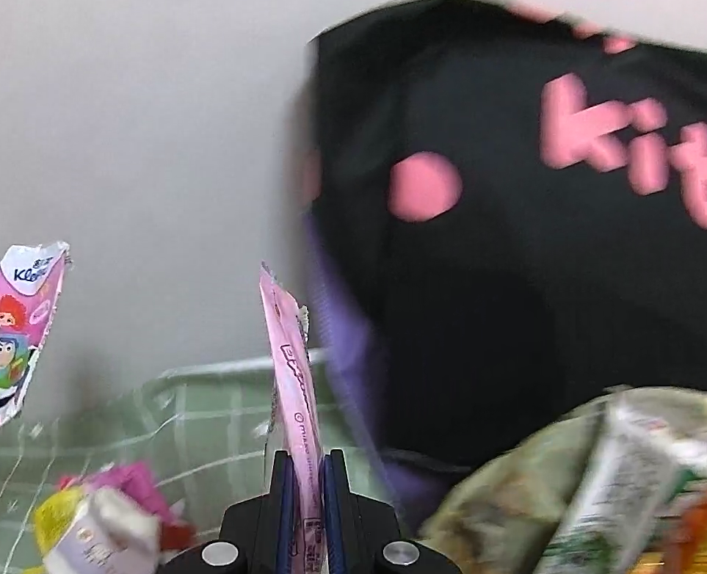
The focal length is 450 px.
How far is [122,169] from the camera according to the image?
30.5 cm

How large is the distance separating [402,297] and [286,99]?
0.163 meters

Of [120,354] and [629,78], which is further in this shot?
[120,354]

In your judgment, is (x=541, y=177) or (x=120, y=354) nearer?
(x=541, y=177)

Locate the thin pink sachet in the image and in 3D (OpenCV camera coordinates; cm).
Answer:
(292, 374), at (-1.6, 2.2, 11.4)

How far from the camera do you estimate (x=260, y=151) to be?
0.316 m

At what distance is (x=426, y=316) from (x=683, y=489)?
0.173 metres

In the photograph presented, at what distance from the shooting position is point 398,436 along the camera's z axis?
284mm

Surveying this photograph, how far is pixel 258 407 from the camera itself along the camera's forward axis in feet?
1.134

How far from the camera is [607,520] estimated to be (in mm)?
184

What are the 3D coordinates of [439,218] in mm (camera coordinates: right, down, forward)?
(48, -39, 252)

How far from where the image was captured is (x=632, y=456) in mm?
184

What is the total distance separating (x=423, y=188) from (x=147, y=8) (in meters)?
0.231

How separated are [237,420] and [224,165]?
19.5 cm

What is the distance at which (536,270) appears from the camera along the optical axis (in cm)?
24.2

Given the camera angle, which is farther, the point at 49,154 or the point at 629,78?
the point at 49,154

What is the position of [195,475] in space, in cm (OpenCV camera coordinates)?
(-12.0, 14.2, 31.0)

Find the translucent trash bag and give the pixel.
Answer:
[666,536]

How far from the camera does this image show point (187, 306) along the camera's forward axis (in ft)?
1.185
